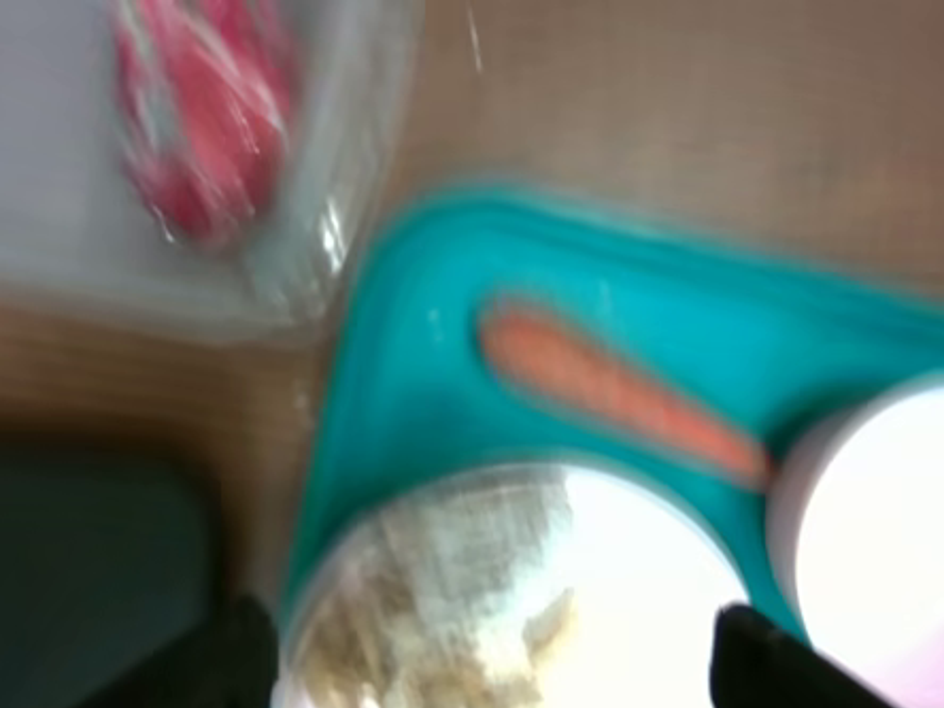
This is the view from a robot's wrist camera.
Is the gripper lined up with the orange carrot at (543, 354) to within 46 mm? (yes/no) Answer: yes
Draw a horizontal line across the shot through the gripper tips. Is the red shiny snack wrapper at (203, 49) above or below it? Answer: above
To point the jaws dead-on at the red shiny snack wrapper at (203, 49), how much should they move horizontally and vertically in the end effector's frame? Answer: 95 mm to the left, 72 mm up
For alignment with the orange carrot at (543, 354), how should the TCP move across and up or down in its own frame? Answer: 17 mm to the right, 24 mm down
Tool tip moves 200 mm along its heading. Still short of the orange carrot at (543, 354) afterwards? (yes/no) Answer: no
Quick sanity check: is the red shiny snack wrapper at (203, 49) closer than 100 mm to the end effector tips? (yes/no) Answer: no
